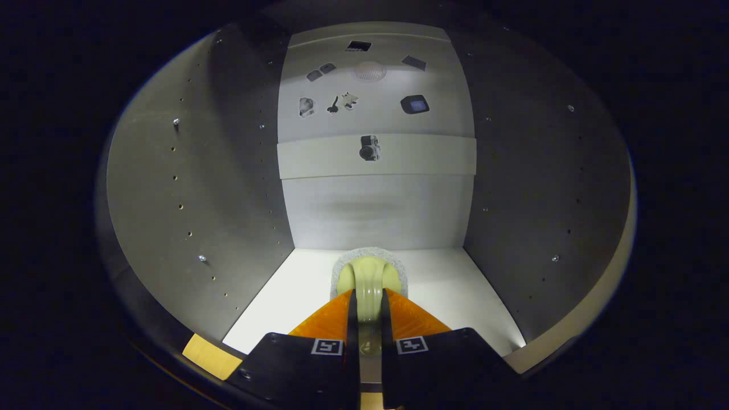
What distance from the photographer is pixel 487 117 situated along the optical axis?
19.6cm

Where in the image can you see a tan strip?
[211, 356]

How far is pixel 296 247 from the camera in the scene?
0.352 metres

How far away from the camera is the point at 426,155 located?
270mm

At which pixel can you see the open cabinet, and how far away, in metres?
(370,210), 0.311 metres

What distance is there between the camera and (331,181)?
295 millimetres

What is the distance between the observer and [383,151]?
273mm

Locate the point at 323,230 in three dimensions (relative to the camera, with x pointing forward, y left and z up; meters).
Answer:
(0.332, 0.082, -0.039)

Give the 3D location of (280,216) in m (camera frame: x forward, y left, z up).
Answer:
(0.303, 0.155, -0.007)

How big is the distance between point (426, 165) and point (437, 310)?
0.240 meters

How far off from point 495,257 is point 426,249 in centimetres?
13.9

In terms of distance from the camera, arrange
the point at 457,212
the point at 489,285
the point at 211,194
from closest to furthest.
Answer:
the point at 211,194 → the point at 489,285 → the point at 457,212

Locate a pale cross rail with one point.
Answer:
(425, 156)

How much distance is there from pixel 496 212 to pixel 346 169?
238mm

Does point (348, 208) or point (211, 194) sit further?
point (348, 208)

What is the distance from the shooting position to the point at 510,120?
149 mm

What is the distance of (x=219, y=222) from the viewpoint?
0.535 feet

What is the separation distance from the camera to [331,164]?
0.935ft

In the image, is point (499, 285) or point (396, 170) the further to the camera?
point (396, 170)

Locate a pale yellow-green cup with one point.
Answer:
(369, 273)

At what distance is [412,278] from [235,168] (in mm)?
303
